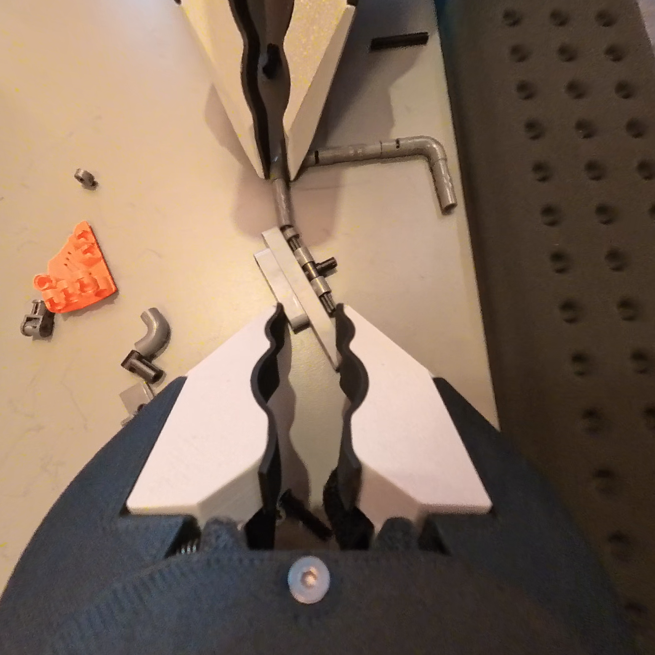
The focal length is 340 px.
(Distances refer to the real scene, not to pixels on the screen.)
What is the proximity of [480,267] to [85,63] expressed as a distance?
0.23 meters

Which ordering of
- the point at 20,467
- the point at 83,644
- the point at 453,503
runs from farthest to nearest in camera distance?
the point at 20,467 → the point at 453,503 → the point at 83,644

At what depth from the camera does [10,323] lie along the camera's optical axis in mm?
144

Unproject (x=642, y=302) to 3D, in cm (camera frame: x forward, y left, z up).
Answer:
(14.6, -12.9, 0.9)

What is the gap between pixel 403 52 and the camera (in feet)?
0.65

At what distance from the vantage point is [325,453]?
5.54 inches

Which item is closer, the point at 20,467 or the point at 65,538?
the point at 65,538

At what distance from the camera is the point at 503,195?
0.525ft

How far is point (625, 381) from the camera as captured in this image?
137 mm

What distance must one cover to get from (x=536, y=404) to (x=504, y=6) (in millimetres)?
196

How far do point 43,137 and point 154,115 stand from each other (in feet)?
0.18

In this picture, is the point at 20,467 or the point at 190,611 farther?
the point at 20,467

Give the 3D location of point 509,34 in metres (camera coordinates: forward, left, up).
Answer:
(0.179, -0.089, 0.142)

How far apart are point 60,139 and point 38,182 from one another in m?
0.03

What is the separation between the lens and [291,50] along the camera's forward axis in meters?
0.13

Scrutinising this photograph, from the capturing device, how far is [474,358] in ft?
0.51

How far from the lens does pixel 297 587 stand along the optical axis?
0.159 feet

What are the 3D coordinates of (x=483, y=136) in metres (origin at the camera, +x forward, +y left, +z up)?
(0.169, -0.073, 0.089)

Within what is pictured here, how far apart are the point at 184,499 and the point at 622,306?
17.6cm

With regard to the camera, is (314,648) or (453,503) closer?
(314,648)

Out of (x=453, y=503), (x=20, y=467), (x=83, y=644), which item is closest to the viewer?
(x=83, y=644)

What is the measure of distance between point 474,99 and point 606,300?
113mm

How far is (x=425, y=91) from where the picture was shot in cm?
19.2
